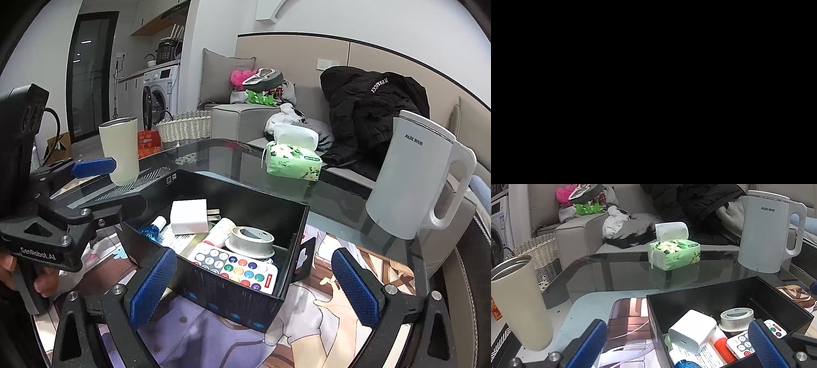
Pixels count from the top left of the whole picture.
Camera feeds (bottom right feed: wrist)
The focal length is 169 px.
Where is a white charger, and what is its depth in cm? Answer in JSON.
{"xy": [693, 331], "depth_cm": 17.7}
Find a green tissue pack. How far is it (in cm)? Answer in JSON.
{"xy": [674, 253], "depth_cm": 40.9}
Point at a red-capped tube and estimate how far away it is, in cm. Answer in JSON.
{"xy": [721, 344], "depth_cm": 19.3}
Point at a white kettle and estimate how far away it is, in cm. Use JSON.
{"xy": [767, 231], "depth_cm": 40.0}
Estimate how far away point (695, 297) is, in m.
0.22
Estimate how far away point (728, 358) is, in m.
0.18
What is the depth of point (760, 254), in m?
0.43
